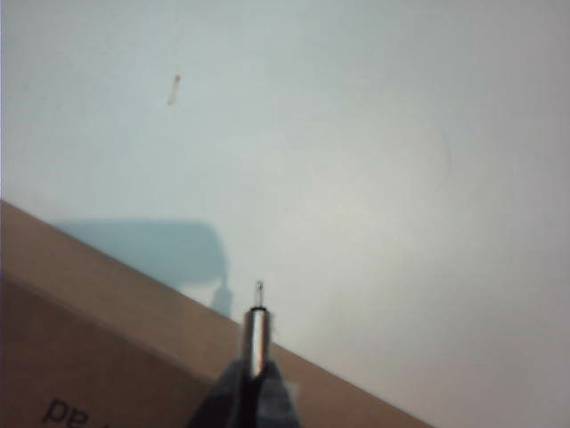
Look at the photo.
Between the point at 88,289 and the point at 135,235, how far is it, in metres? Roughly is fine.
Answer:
0.05
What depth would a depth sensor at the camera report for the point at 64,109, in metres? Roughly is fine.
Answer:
0.17
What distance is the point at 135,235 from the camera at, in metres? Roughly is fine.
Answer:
0.17
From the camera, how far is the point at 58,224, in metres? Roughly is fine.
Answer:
0.17
